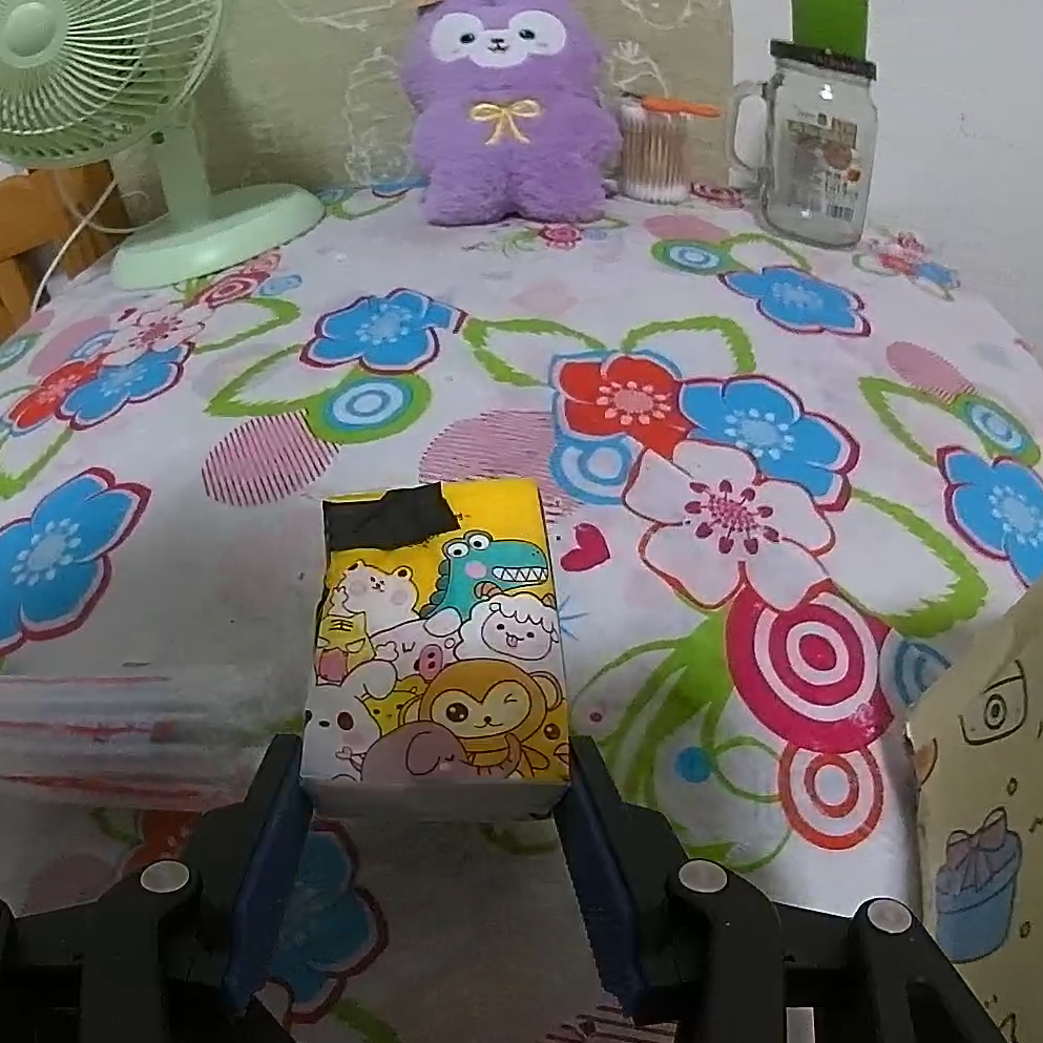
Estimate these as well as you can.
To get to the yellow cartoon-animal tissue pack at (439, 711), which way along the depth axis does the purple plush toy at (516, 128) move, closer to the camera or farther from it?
closer

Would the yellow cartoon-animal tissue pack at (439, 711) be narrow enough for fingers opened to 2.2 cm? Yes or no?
No.

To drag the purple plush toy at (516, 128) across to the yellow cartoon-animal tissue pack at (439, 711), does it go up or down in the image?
down

